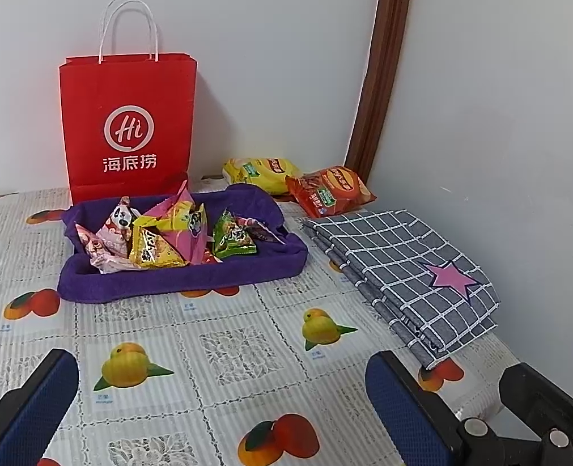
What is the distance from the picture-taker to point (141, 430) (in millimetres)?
265

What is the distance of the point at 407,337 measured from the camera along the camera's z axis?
43.9cm

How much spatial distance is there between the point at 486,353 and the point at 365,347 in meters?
0.218

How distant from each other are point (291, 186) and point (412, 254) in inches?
10.79

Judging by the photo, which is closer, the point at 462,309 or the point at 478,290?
the point at 462,309

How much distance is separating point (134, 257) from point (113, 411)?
216 millimetres

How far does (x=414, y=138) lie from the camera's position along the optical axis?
76.9 centimetres

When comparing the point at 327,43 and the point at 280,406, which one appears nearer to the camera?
the point at 280,406

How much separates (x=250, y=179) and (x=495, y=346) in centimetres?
54.6

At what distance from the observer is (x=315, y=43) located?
0.705 m

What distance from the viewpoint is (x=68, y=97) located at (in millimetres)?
436

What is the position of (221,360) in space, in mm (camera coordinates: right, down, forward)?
(-68, 141, 361)

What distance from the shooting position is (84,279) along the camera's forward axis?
37.1cm

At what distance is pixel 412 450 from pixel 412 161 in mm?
789

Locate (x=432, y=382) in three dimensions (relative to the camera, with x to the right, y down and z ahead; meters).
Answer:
(0.196, 0.186, 0.393)

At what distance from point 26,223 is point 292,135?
24.13 inches

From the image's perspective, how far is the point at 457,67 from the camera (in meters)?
0.617

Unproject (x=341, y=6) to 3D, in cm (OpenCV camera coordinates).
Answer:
(15.0, -51.6, 67.3)

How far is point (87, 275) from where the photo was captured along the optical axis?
37.4 cm

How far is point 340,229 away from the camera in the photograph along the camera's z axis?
60.8cm

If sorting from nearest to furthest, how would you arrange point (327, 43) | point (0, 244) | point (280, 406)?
point (280, 406) < point (0, 244) < point (327, 43)

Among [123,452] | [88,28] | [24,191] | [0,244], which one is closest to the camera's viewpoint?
[123,452]
